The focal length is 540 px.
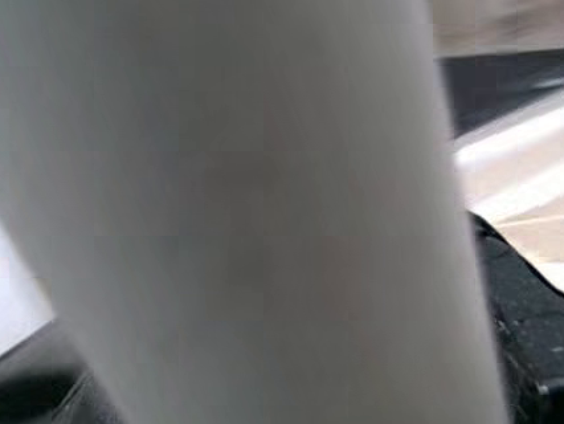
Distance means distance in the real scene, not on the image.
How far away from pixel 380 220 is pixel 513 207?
464mm

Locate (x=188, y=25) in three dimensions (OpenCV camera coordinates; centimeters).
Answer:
(-0.9, -1.7, 4.9)

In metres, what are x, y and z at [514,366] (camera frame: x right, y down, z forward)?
(0.027, 0.018, 0.064)

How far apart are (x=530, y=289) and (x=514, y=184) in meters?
0.49

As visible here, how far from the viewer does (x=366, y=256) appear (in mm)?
61

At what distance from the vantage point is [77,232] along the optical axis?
5.7cm

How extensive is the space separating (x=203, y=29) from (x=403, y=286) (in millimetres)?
36

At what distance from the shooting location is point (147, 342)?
2.40 inches

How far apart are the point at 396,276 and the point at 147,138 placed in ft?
0.11

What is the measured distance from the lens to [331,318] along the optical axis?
6.1 centimetres

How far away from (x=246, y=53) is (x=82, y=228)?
0.03 meters

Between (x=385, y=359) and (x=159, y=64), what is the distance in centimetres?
4.1

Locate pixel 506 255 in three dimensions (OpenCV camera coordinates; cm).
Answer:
(3.2, 0.6, 7.9)

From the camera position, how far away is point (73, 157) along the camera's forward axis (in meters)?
0.05

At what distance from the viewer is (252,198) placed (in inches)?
2.18

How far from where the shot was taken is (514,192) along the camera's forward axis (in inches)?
19.94

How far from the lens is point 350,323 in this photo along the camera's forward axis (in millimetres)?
61

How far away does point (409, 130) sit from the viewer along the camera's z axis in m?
0.06
